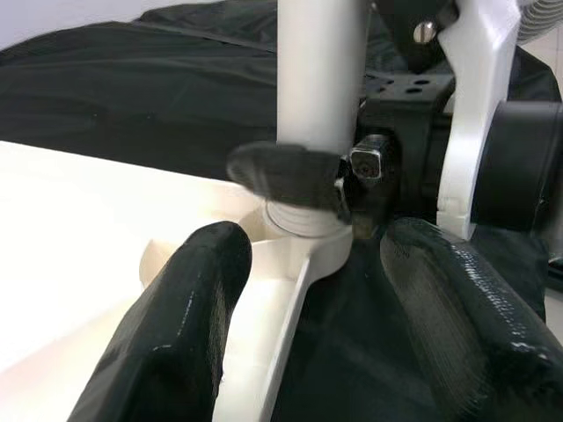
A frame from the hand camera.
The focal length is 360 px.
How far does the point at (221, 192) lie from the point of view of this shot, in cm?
approx. 21 cm
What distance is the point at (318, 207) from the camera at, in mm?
approx. 144 mm
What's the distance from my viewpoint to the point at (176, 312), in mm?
approx. 60 mm
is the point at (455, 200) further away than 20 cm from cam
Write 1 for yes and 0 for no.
0
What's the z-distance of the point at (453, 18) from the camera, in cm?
approx. 10 cm
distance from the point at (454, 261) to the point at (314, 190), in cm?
approx. 7 cm
